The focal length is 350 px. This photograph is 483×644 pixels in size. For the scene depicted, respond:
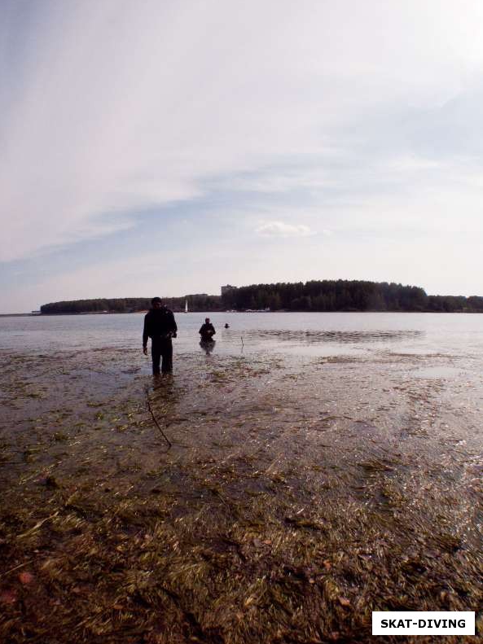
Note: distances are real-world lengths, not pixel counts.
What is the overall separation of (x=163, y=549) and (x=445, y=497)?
128 inches

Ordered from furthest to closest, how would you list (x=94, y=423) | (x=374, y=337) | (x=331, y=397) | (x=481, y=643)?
(x=374, y=337)
(x=331, y=397)
(x=94, y=423)
(x=481, y=643)

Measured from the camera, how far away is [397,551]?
3.18 m

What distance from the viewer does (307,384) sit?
1129cm

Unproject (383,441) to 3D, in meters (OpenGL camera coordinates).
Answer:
(2.45, -2.09, -6.10)

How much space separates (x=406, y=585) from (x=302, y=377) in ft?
32.5

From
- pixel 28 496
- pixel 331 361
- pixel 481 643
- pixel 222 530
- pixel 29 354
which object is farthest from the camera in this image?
pixel 29 354

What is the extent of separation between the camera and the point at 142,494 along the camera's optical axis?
4282mm

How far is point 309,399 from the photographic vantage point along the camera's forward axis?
366 inches

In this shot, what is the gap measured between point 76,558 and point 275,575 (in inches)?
68.3

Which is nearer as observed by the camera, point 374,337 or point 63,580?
point 63,580

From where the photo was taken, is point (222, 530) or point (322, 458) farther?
point (322, 458)

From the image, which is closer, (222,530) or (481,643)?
(481,643)

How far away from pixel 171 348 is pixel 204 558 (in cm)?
1069

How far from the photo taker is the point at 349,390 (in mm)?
10362

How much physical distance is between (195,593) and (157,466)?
2.60m

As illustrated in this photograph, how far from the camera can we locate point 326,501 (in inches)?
162

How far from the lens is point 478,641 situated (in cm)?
232

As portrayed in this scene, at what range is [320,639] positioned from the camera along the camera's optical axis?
2.35 metres

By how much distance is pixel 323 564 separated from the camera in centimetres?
301

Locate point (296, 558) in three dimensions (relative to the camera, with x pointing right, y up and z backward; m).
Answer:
(0.48, -2.09, -3.10)

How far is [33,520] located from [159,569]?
1.67 meters

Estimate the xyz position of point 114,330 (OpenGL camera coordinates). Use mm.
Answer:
(-18641, -1356, -51928)
